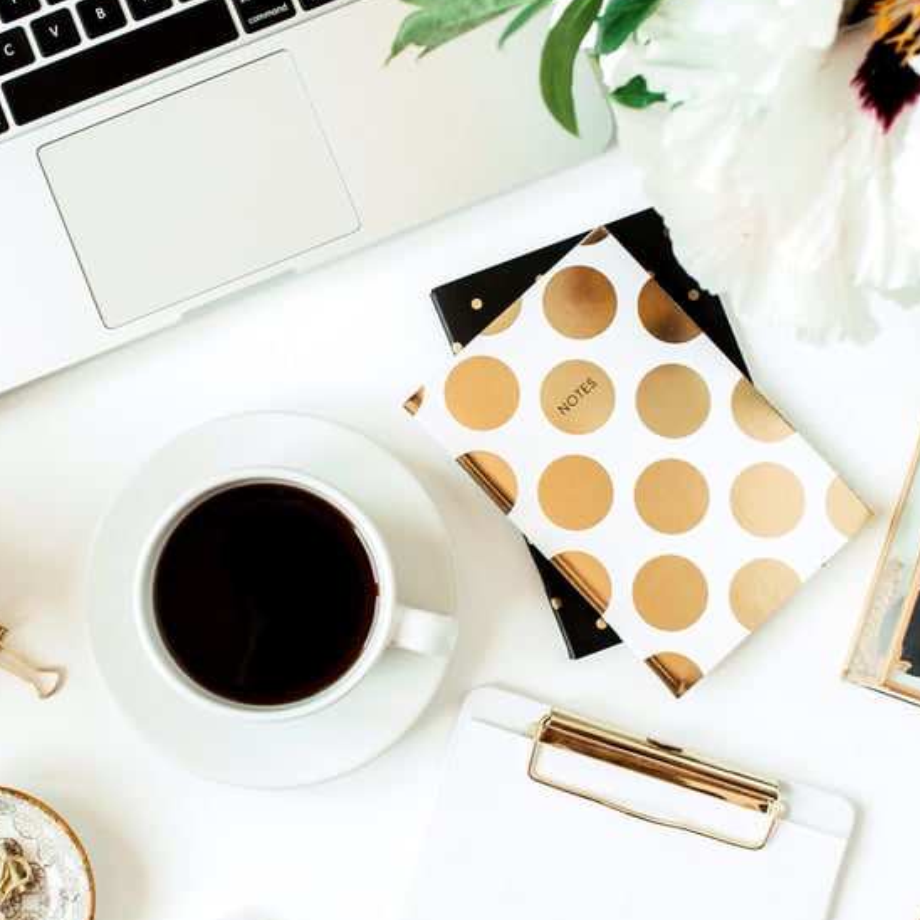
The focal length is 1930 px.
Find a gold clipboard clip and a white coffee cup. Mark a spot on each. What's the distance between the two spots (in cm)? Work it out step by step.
Gold clipboard clip: pixel (657, 769), depth ≈ 73.8 cm
White coffee cup: pixel (274, 595), depth ≈ 72.2 cm
Difference across the image ≈ 16.1 cm
Depth difference = 73.8 − 72.2 = 1.6 cm
Straight-line distance = √(difference across the image² + depth difference²) = √(16.1² + 1.6²) = 16.2 cm
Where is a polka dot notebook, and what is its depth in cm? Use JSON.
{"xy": [638, 462], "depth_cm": 74.6}
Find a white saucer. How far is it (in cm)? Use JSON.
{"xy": [313, 731], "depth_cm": 73.0}
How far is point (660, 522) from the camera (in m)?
0.74
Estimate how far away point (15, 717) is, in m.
0.75
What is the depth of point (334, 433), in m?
0.74
